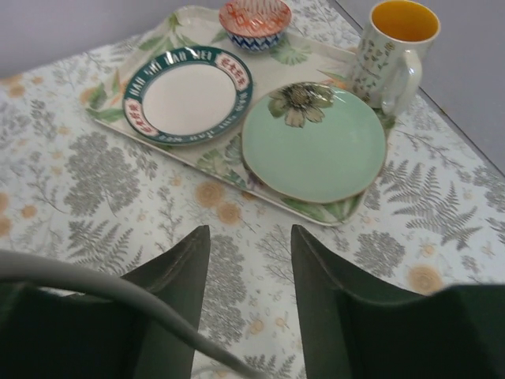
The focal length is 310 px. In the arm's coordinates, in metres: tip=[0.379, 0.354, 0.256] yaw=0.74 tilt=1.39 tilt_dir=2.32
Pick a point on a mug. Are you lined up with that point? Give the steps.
Mug: at (402, 29)
Where the gripper would land if it went straight down: (259, 311)
Gap right in the picture ~ 0.203 m
Gap up in the picture ~ 0.347 m
Picture right, in the arm's axes = (cos(yaw), sin(yaw)) = (cos(0.74), sin(0.74)) = (0.738, 0.674)
Picture up, in the arm's axes = (-sin(yaw), cos(yaw)) = (-0.674, 0.738)
Move = gap right * picture right + gap up * picture up = 0.203 * (0.738, 0.674) + 0.347 * (-0.674, 0.738) = (-0.084, 0.393) m
New position = tip + move = (0.379, 0.354) + (-0.084, 0.393) = (0.295, 0.747) m
Distance to move = sqrt((-0.084)**2 + 0.393**2) = 0.402 m
Lined up (within 0.02 m)? 0.402 >= 0.02, so no
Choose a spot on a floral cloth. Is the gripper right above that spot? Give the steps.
Floral cloth: at (91, 199)
Where the gripper would land if it went straight down: (259, 311)
Gap right in the picture ~ -0.231 m
Gap up in the picture ~ 0.146 m
Picture right, in the arm's axes = (cos(yaw), sin(yaw)) = (cos(0.74), sin(0.74)) = (0.738, 0.674)
Picture up, in the arm's axes = (-sin(yaw), cos(yaw)) = (-0.674, 0.738)
Move = gap right * picture right + gap up * picture up = -0.231 * (0.738, 0.674) + 0.146 * (-0.674, 0.738) = (-0.269, -0.048) m
New position = tip + move = (0.379, 0.354) + (-0.269, -0.048) = (0.110, 0.306) m
Distance to move = sqrt((-0.269)**2 + (-0.048)**2) = 0.273 m
Lined up (within 0.02 m)? 0.273 >= 0.02, so no
